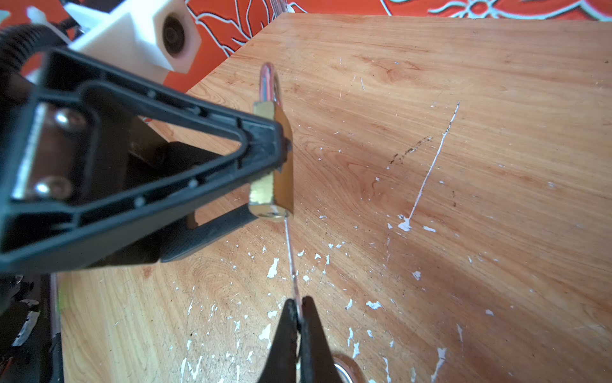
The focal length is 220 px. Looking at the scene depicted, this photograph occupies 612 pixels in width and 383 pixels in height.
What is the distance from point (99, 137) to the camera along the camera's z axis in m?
0.070

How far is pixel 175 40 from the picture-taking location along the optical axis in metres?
0.123

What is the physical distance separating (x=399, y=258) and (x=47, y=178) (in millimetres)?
223

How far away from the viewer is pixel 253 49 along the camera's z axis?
0.539 meters

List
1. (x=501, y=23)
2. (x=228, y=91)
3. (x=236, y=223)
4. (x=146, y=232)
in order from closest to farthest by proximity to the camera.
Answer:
(x=146, y=232) < (x=236, y=223) < (x=501, y=23) < (x=228, y=91)

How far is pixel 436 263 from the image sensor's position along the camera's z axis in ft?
0.637

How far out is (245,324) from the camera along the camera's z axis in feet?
0.687

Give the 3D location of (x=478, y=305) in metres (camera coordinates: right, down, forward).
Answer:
(0.132, 0.082, 0.172)

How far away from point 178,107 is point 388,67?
1.192 ft

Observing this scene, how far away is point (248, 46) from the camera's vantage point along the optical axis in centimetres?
55.6

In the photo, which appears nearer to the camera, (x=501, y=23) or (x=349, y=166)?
(x=349, y=166)

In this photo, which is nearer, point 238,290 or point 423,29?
point 238,290

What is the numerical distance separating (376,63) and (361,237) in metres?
0.291

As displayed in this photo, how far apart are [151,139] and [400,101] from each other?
0.989 ft

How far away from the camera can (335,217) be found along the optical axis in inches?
9.49

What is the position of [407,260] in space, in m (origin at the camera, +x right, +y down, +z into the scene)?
(0.092, 0.058, 0.201)

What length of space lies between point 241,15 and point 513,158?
0.679 meters

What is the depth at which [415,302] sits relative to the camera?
0.602ft

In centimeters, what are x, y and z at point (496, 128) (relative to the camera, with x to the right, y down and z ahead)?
(21.0, -6.6, 24.3)

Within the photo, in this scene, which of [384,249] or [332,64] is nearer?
[384,249]

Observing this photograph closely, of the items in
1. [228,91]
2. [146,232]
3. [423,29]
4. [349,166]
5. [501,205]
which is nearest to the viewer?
[146,232]

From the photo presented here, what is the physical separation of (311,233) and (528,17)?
455 mm

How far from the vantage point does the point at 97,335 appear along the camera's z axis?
0.245 meters
